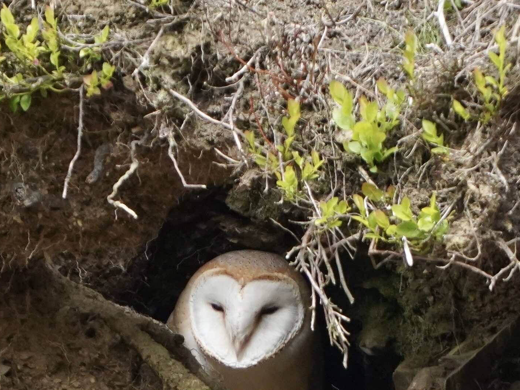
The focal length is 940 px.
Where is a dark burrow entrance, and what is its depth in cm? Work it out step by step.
Location: (234, 233)
Edges: (160, 230), (393, 382)
Span in pixels = sqrt((393 - 160)^2 + (382 - 230)^2) = 278 px
Real span: about 23.6 cm
Depth = focal length * real span / span in pixels = 940 * 23.6 / 278 = 79.8 cm
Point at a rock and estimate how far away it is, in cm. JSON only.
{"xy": [484, 364], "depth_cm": 63.4}
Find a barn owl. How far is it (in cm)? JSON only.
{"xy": [250, 325], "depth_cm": 72.6}
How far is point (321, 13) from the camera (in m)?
0.61
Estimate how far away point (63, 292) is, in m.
0.65
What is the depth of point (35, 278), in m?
0.64
